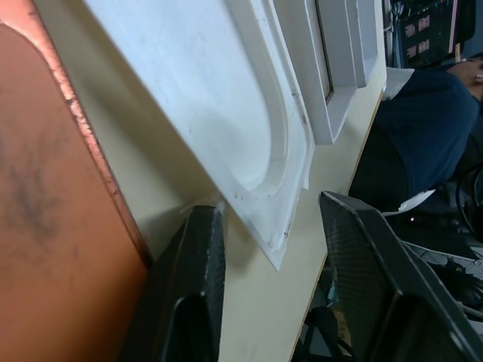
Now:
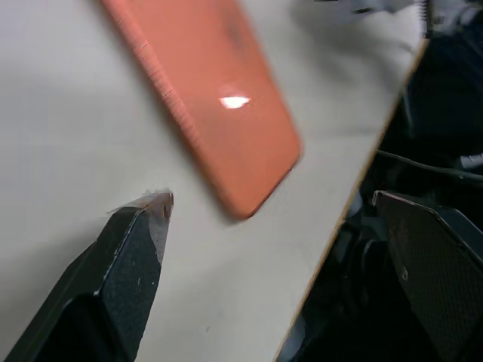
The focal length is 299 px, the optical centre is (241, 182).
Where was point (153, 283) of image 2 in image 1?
on the gripper
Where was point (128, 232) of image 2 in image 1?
on the gripper
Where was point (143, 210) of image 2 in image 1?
on the gripper
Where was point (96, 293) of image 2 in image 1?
on the gripper
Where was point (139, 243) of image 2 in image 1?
on the gripper
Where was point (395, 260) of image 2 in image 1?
on the gripper
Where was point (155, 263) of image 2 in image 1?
on the gripper
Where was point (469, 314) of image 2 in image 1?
on the gripper
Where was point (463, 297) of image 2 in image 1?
on the gripper
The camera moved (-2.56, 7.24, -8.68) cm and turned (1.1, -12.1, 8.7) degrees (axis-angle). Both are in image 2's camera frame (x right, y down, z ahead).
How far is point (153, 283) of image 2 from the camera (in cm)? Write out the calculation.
In image 1: it moves with the camera, so can't triangulate
Depth by eye: about 8.1 cm
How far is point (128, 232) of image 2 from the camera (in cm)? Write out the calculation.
In image 1: it moves with the camera, so can't triangulate
Depth by eye: about 6.8 cm
